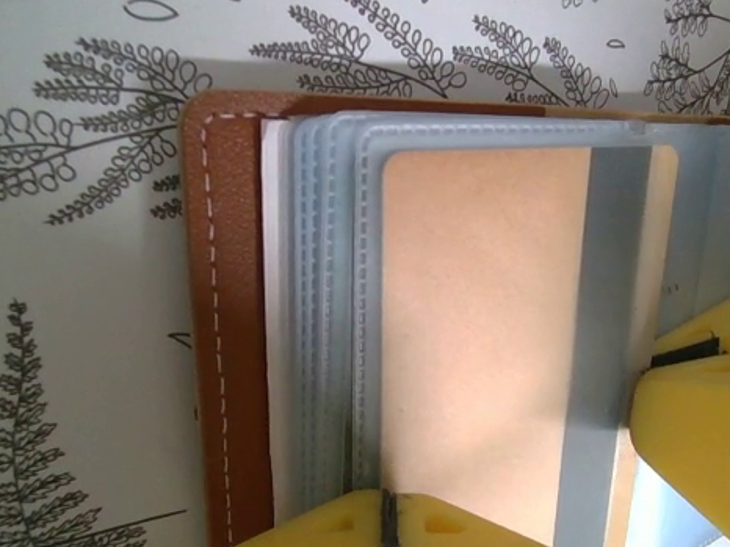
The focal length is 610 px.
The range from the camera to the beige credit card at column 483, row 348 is 0.093 metres.
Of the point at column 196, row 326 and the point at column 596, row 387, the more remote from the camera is the point at column 596, row 387.
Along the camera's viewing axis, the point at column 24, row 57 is 0.072 metres out.
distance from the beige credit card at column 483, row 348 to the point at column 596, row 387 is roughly 0.027 metres
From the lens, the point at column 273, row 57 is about 0.086 metres away.
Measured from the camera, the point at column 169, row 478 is 0.087 metres away.
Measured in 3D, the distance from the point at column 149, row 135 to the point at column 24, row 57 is 0.016 metres.
